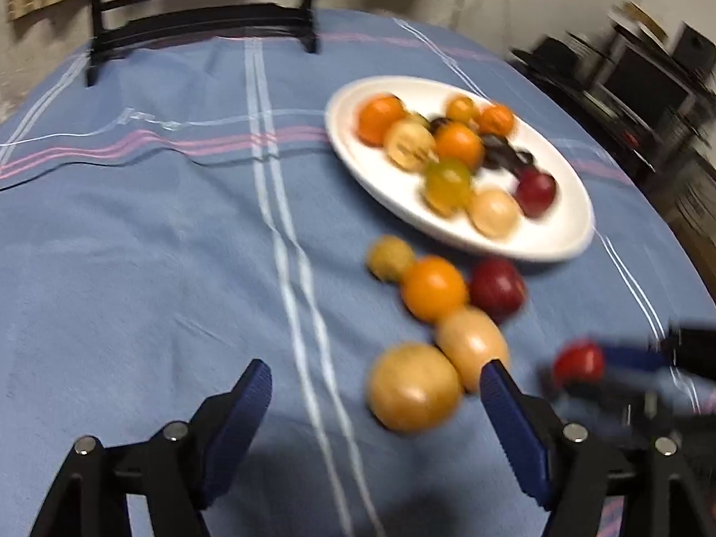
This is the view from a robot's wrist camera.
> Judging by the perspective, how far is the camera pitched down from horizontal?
53°.
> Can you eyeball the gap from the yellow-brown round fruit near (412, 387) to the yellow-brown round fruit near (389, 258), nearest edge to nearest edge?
2 in.
